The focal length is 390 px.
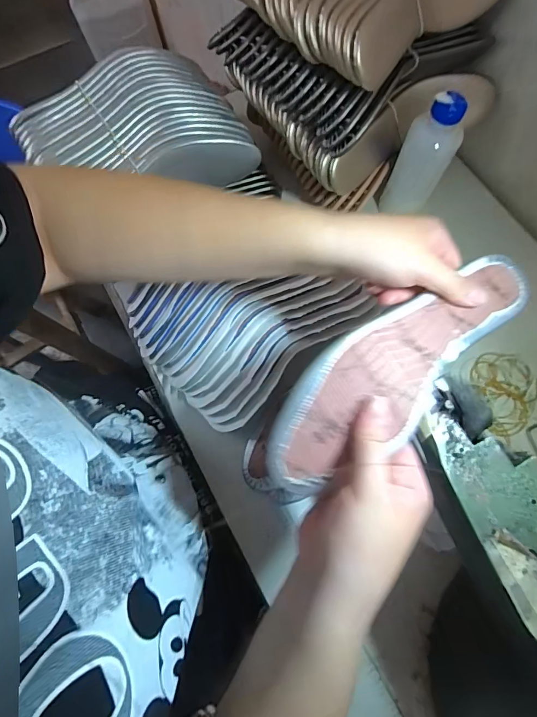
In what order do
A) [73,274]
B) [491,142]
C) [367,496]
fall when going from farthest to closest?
[491,142] > [73,274] > [367,496]

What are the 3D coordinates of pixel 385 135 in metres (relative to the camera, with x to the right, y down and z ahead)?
(0.132, -0.251, 0.421)

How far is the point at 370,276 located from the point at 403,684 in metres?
0.393

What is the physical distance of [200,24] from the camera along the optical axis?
1.270 meters

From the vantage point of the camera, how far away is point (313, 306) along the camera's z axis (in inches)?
17.72

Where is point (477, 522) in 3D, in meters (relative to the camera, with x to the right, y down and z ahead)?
(0.138, 0.106, 0.267)

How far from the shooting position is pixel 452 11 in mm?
361

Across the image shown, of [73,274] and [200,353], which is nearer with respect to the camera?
[73,274]

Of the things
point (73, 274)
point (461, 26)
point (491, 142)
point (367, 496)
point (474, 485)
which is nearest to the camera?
point (367, 496)

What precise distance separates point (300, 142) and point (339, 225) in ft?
0.736

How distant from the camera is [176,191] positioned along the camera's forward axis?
11.11 inches

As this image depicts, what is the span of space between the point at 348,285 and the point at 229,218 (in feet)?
0.698

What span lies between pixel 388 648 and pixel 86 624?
0.333 meters

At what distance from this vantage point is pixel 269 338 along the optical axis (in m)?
0.434

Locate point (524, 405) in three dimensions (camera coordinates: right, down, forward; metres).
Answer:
(0.295, 0.053, 0.455)

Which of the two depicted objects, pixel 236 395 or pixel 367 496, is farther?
pixel 236 395

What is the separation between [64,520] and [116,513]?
0.097 feet

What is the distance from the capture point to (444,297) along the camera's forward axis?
0.289 meters

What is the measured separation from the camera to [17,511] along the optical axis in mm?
214

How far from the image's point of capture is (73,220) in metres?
0.286

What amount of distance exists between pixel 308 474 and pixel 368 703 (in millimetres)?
284

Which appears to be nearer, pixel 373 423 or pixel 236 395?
pixel 373 423

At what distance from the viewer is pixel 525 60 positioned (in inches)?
15.52
